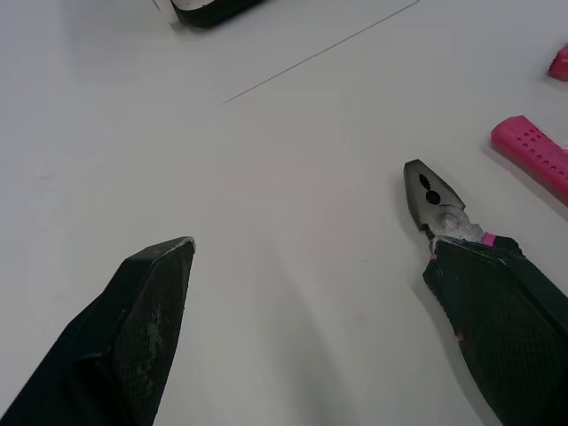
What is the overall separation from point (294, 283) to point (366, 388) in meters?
0.066

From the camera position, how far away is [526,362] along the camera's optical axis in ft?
0.208

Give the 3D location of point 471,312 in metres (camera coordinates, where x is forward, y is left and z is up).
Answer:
(0.081, -0.043, -0.023)

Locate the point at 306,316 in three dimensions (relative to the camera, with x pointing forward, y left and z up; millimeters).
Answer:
(195, -11, -56)

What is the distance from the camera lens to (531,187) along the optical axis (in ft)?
0.663

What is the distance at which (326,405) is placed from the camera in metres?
0.172

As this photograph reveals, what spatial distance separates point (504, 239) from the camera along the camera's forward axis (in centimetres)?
17.7

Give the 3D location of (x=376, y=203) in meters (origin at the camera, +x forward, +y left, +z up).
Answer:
(0.220, -0.057, 0.007)

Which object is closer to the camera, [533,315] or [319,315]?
[533,315]

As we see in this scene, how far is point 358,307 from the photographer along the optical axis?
0.191 m

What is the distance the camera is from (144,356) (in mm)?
66

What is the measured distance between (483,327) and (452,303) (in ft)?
0.050

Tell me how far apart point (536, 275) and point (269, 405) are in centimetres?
14.9

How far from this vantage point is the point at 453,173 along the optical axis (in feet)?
0.718

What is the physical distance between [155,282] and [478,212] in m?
0.193

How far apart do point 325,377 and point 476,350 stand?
0.375ft

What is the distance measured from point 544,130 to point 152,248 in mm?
243

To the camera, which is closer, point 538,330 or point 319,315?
point 538,330

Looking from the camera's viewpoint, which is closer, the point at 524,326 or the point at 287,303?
the point at 524,326

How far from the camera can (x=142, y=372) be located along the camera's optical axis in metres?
0.065

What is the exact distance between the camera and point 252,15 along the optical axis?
35.6 cm
